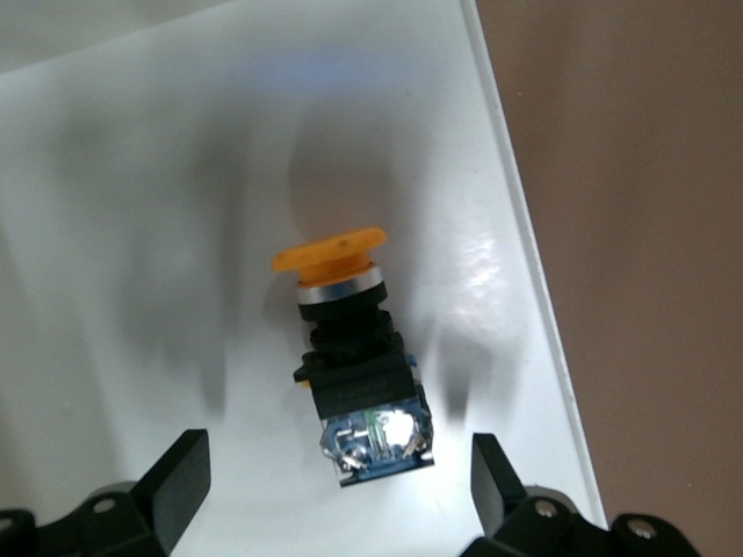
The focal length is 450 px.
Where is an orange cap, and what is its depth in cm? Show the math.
Pixel: (331, 260)
Edges: (325, 238), (338, 281)
Size in the image = √((338 − 325)² + (281 − 238)²) = 45 px
True size ≈ 1.4 cm
Depth = focal length × true size ÷ size in the image = 450 × 1.4 ÷ 45 = 14.0 cm
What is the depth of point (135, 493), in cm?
11.3
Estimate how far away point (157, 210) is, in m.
0.170
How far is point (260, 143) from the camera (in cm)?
16.7
